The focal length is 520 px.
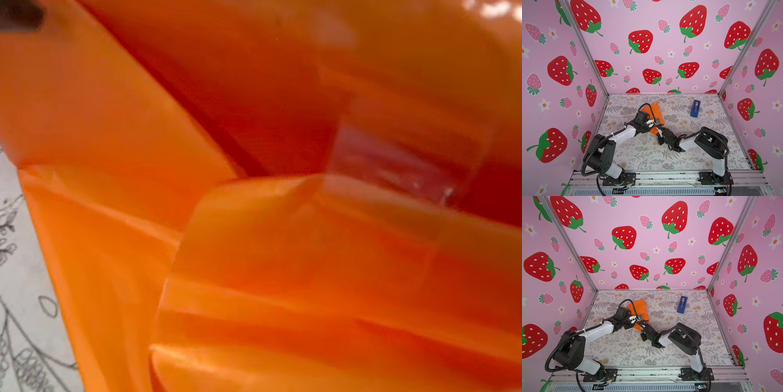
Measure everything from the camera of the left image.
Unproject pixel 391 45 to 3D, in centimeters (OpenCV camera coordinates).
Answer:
(1.4, -1.6, 6.2)

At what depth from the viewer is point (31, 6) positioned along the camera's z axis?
7.9 cm

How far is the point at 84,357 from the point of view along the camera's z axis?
4.36 inches

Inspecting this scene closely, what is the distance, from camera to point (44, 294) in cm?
12.1

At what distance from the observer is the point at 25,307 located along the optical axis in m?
0.119

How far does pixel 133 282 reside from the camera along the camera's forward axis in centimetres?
11.8

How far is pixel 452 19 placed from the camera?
0.058 m

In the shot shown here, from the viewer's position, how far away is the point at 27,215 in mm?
131

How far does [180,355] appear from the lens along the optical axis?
108 millimetres

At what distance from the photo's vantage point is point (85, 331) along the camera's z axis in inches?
4.44
